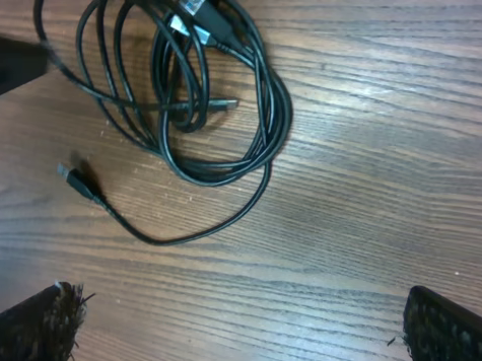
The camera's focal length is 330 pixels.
Input: Determine whether the coil at (220,101) or the loose plug at (75,181) is closer to the gripper's fingertip.
a. the loose plug b. the coil
Output: b. the coil
